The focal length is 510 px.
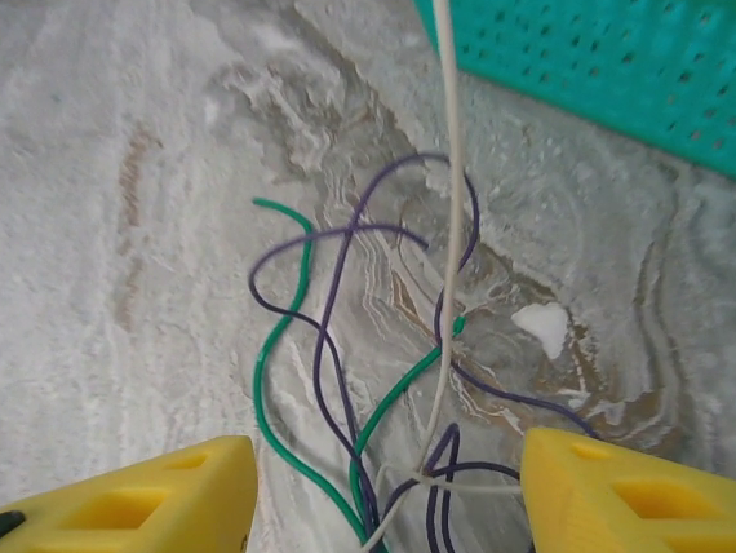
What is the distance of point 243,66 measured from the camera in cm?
28.3

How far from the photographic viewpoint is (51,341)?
0.209 meters

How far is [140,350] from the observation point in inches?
7.90

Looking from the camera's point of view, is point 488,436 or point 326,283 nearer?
point 488,436

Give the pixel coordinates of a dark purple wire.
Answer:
(331,353)

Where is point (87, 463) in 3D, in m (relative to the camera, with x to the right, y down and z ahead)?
(-0.099, 0.066, 0.181)

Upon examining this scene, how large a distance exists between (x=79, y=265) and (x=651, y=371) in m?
0.235

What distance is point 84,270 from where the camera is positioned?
0.739 ft

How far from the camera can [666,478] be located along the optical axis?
7.0cm

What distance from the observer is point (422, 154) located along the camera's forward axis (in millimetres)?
230

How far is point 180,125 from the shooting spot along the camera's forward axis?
0.869 ft

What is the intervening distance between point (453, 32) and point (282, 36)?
116 mm

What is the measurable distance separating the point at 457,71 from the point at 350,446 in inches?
7.42

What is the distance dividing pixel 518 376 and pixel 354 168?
0.387 ft

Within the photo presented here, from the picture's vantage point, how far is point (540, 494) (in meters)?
0.085

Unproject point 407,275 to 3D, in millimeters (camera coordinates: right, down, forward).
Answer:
(16, 0, 200)

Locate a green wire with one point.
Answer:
(258, 380)

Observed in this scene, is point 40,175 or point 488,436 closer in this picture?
point 488,436

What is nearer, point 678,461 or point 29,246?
point 678,461
